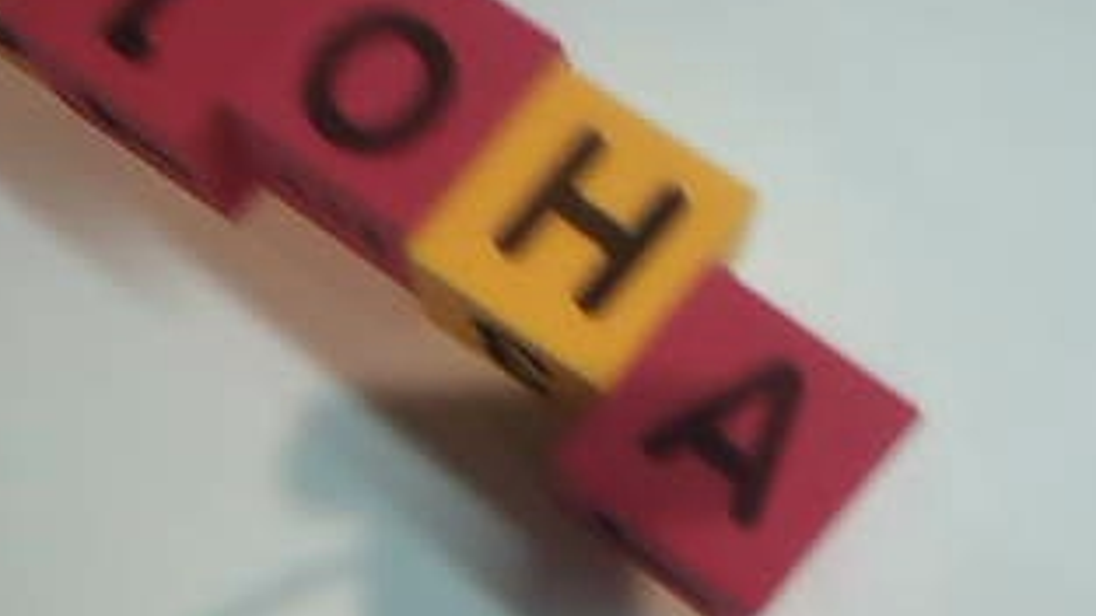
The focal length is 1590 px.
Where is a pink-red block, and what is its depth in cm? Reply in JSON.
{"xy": [397, 71], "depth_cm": 31.5}
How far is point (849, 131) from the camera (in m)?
0.361
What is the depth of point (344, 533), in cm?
35.1
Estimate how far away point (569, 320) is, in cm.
30.3
